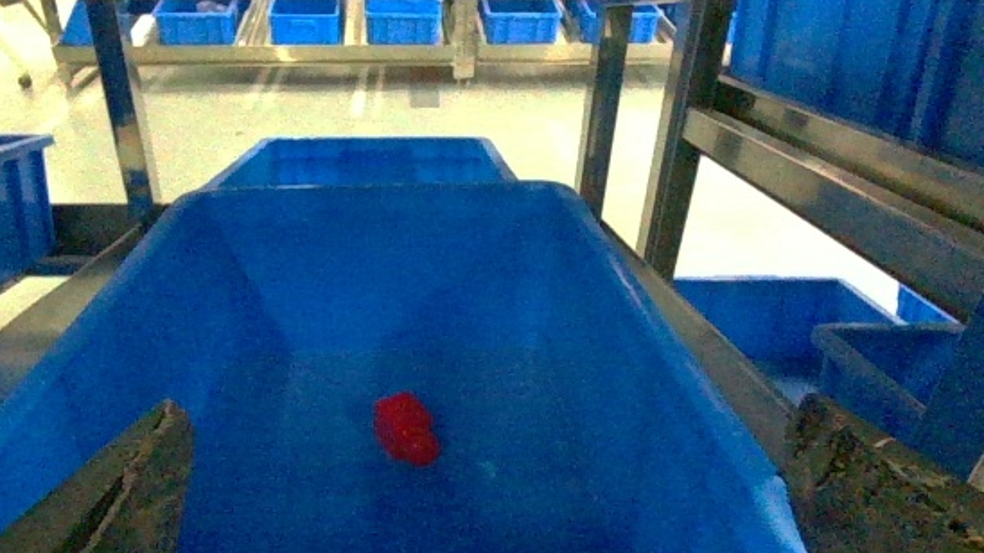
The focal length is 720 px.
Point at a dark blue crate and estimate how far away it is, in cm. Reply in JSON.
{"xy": [311, 158], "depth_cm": 103.8}
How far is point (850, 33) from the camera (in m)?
0.758
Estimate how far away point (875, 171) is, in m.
0.647
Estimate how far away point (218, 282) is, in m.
0.619
